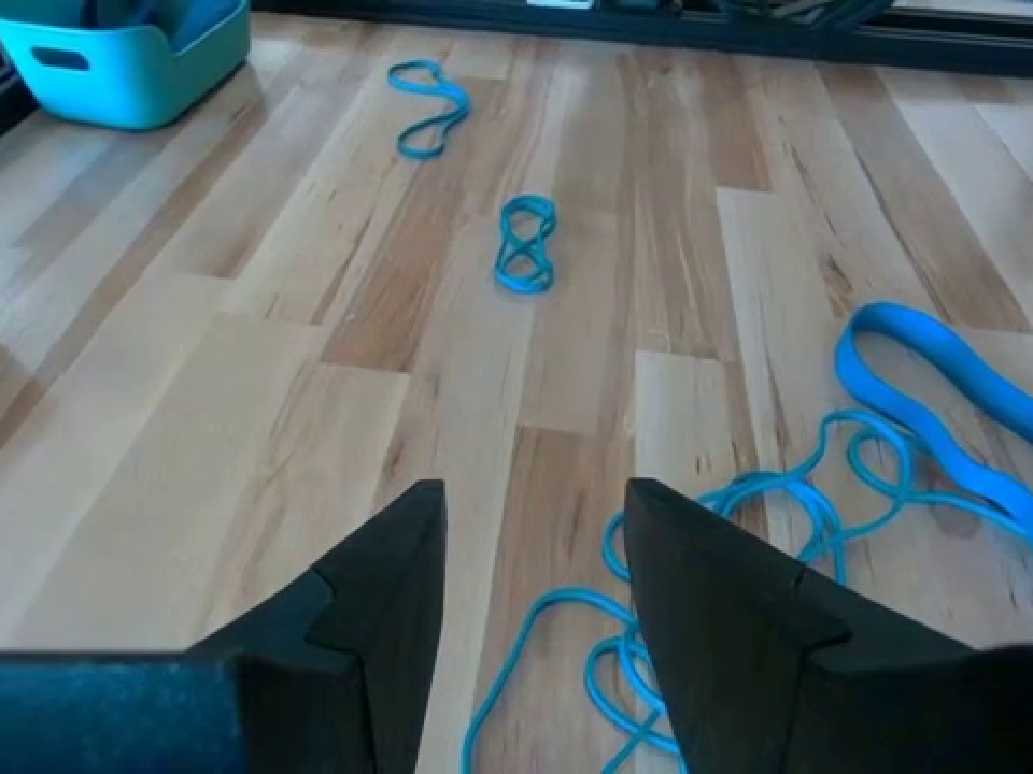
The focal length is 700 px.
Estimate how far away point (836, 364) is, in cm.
28.2
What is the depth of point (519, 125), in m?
0.425
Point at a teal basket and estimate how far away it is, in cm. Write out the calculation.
Pixel: (110, 76)
Endpoints: (16, 65), (239, 65)
Size in pixels = 239 − 16 = 223 px
Physical size ≈ 12.8 cm
Depth = focal length × physical size ÷ size in pixels = 700 × 12.8 ÷ 223 = 40.2 cm
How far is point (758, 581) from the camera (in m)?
0.071
